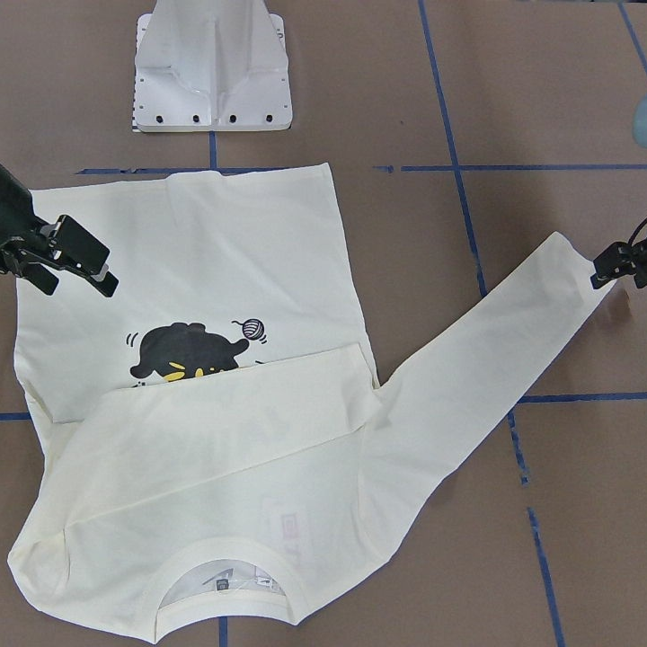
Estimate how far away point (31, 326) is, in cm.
86.8
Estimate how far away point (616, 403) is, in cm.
86.8
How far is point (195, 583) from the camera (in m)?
0.738
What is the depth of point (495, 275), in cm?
95.1
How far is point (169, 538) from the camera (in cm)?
76.0
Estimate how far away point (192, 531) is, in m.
0.766
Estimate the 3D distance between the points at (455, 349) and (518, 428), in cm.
13.5
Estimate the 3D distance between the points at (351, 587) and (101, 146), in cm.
76.0
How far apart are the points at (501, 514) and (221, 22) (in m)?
0.793
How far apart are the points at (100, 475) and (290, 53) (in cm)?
79.1
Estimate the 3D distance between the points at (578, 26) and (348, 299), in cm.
77.3
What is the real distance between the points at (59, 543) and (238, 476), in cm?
23.0
